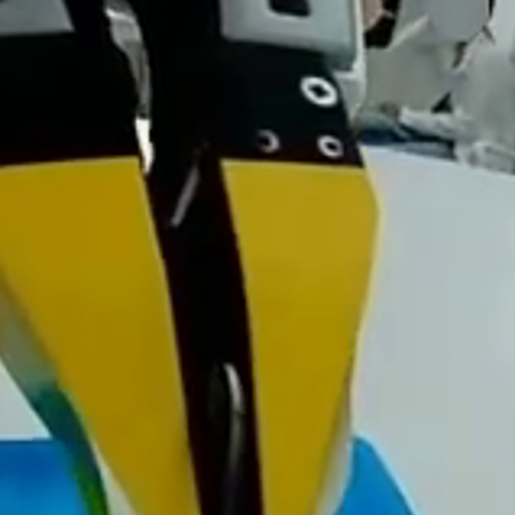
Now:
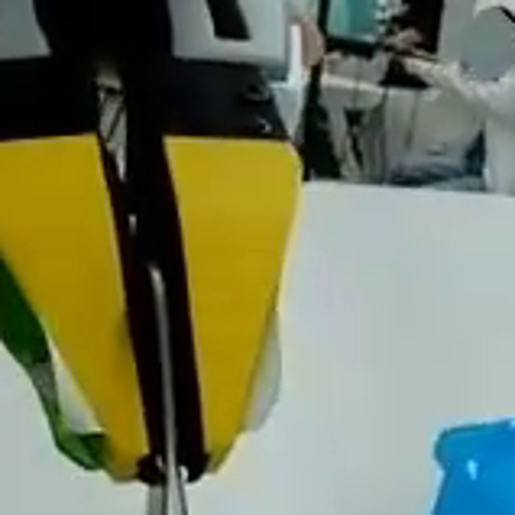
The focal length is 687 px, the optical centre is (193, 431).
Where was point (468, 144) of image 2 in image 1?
[426, 107]
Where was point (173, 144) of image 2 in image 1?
moved
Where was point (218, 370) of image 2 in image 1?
moved
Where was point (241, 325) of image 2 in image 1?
moved
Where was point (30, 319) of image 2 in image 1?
moved
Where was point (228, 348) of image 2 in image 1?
moved
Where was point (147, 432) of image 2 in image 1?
moved
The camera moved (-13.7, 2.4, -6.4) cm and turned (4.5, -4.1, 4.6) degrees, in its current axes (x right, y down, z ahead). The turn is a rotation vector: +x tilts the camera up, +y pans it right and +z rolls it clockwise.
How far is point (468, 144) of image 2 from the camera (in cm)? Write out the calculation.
Same point in image 1: (426, 107)
Lens distortion: too large to triangulate
Depth by eye ≈ 203.5 cm
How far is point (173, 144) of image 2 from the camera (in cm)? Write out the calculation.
Same point in image 1: it moved, so can't triangulate
Depth by eye ≈ 9.9 cm
